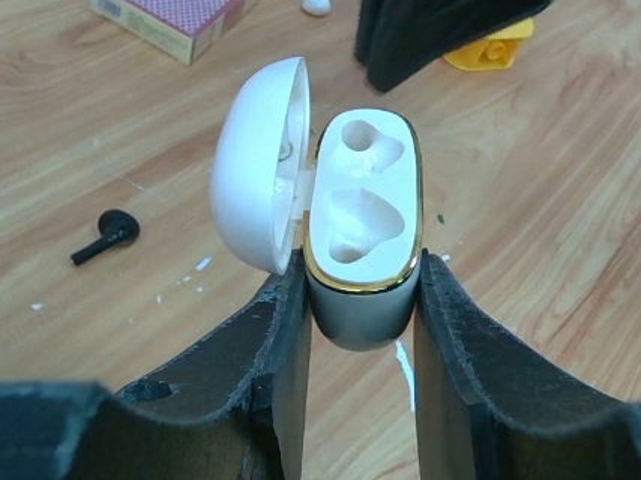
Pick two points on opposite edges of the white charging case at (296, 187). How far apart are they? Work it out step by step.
Actual size ~ 4.2 cm
Endpoints: (218, 142), (419, 259)
Apparent size = sqrt((419 - 218)**2 + (259 - 142)**2) = 233 px
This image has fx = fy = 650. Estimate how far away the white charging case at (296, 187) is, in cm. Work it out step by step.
Depth = focal length * actual size / apparent size = 650 * 4.2 / 233 = 11.7 cm
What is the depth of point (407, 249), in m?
0.120
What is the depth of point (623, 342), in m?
0.352
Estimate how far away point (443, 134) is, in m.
0.402
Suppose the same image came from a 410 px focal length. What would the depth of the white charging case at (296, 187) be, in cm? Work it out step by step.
Depth = focal length * actual size / apparent size = 410 * 4.2 / 233 = 7.4 cm
